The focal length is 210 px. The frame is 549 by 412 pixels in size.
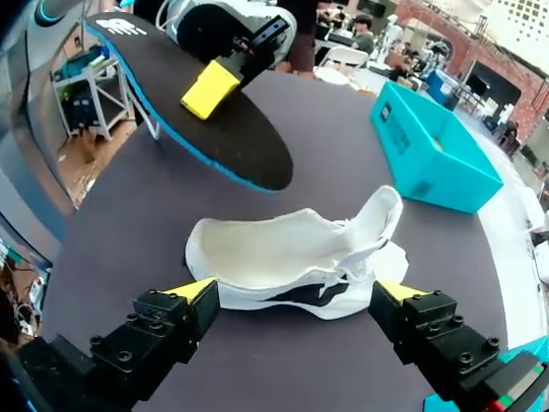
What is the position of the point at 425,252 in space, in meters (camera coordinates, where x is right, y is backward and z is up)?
(0.285, -0.326, -0.090)

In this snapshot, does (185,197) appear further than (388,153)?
No

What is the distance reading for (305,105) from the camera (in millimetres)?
583

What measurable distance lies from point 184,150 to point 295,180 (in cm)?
23.7

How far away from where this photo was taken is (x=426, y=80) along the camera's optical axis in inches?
119.86

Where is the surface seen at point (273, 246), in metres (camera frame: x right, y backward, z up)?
(-0.001, -0.229, -0.043)

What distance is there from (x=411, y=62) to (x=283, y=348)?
17.903ft

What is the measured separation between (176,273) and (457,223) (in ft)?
1.943

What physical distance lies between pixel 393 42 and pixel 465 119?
254.6 cm

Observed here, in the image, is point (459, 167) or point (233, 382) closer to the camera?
point (233, 382)

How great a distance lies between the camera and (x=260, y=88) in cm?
61.7

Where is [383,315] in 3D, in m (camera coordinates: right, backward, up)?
(0.053, -0.087, -0.055)

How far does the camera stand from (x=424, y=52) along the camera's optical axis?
9.533 feet

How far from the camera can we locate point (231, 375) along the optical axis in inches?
7.61

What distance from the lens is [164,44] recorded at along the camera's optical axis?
0.390 feet

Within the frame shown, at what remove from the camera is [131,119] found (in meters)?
1.706

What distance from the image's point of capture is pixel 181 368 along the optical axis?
18.7 centimetres

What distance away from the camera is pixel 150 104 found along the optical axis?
9.7 centimetres

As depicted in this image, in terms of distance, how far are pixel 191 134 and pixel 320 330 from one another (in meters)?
0.261

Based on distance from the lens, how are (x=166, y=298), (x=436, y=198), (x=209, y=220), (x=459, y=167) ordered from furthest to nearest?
(x=436, y=198)
(x=459, y=167)
(x=209, y=220)
(x=166, y=298)

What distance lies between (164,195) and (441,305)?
381 millimetres

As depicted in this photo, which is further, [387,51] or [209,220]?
[387,51]

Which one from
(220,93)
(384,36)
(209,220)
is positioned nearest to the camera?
(220,93)
